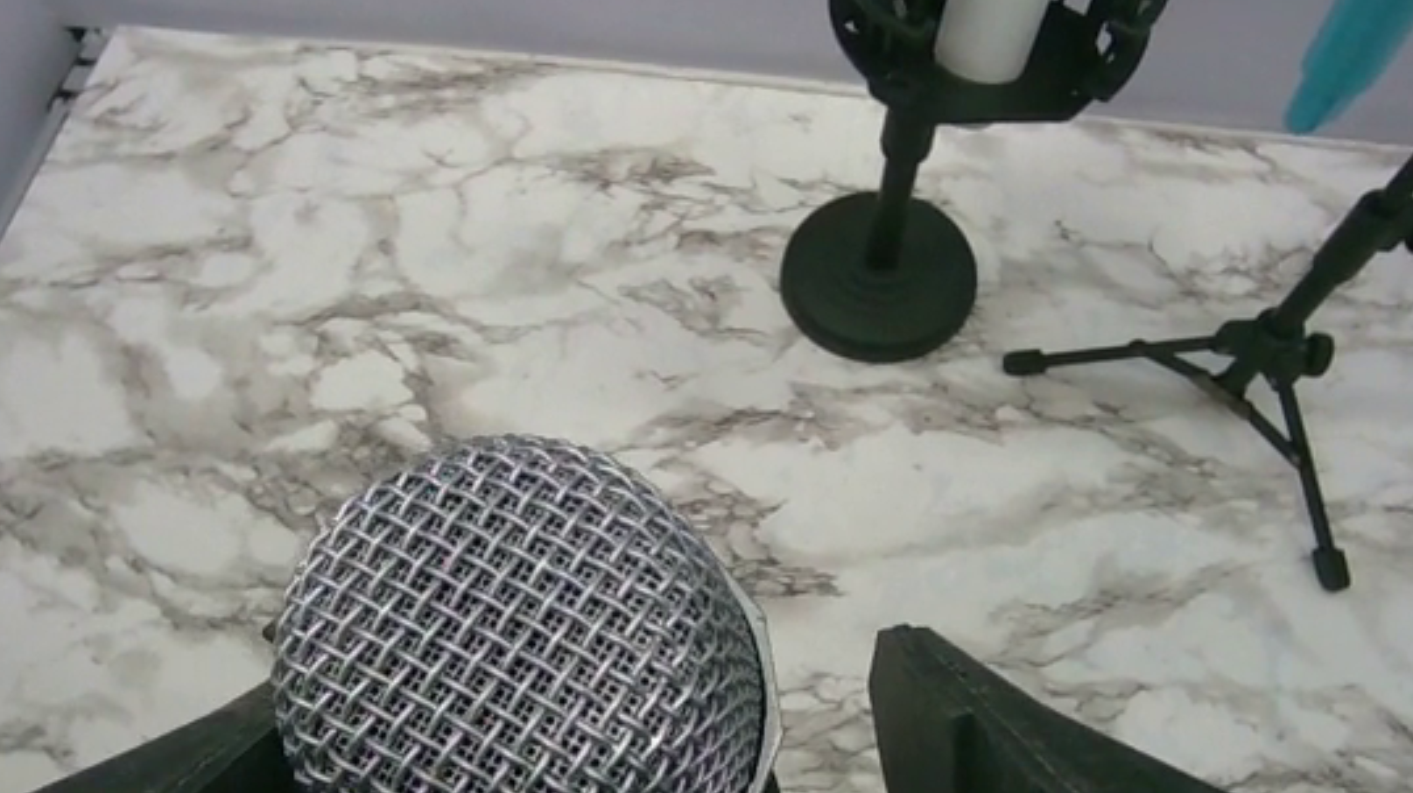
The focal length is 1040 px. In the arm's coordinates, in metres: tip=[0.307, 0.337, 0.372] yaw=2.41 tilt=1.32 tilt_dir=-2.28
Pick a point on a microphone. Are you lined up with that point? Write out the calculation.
Microphone: at (523, 673)
Spot straight below the gripper: (637, 656)
Error right in the image ≈ -0.008 m
Error up in the image ≈ -0.014 m
Image right, in the arm's axes = (cos(yaw), sin(yaw)) = (cos(2.41), sin(2.41)) = (-0.744, 0.668)
Image up, in the arm's axes = (-sin(yaw), cos(yaw)) = (-0.668, -0.744)
Move = error right × image right + error up × image up = -0.008 × (-0.744, 0.668) + (-0.014) × (-0.668, -0.744) = (0.015, 0.005) m
Goal = tip + move = (0.307, 0.337) + (0.015, 0.005) = (0.322, 0.342) m
Length of the move = √(0.015² + 0.005²) = 0.016 m
Lined up (within 0.02 m)? 0.016 < 0.02, so yes
